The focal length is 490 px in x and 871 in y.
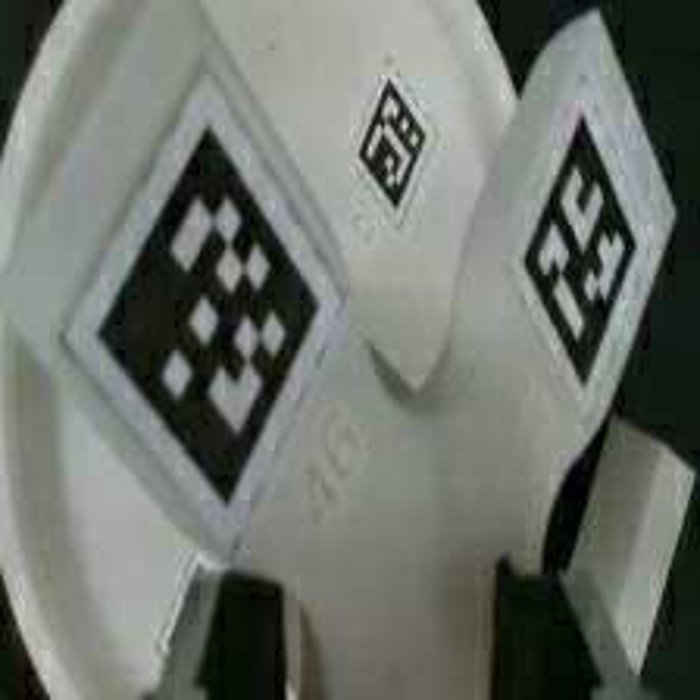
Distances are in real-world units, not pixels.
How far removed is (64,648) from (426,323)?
144 mm

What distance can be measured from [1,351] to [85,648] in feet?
0.203

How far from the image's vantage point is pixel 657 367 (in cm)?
23.9

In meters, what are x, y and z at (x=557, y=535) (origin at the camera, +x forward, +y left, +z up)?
(0.232, -0.095, -0.050)

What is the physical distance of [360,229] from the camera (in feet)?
0.618

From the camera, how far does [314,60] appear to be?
0.176 meters

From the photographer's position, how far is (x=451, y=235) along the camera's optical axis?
0.197m

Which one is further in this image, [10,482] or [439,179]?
[439,179]

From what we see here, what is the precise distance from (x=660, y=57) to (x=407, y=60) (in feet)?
0.407

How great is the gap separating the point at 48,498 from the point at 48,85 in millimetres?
75

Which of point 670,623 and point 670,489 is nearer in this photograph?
point 670,489

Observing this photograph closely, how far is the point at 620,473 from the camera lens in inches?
8.80

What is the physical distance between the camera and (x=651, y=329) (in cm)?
23.6

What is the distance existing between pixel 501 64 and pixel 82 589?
7.14 inches

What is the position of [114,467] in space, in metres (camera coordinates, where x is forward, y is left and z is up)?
(0.164, 0.080, -0.023)

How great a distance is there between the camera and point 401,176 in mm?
189

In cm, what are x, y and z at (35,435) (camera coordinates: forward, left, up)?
(16.1, 10.4, -1.7)

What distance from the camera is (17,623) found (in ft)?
0.573

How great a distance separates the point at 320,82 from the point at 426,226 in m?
0.052

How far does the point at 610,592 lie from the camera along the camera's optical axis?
212 millimetres

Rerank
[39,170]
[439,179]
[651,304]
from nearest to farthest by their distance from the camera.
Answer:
[39,170]
[439,179]
[651,304]

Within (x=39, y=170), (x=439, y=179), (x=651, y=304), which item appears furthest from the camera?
(x=651, y=304)

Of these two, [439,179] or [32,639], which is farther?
[439,179]
